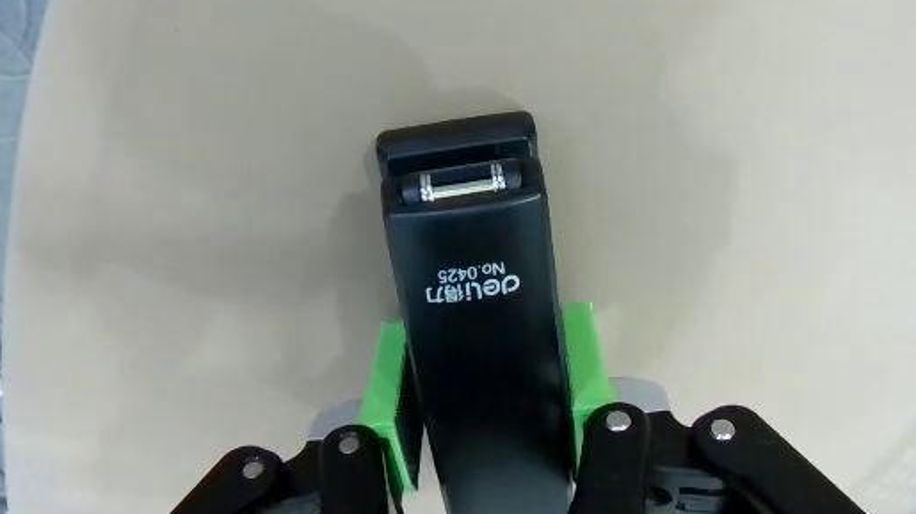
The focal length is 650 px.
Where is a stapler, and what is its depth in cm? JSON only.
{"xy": [474, 322], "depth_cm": 11.1}
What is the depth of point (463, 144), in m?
0.113
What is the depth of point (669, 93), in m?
0.135
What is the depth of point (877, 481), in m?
0.222
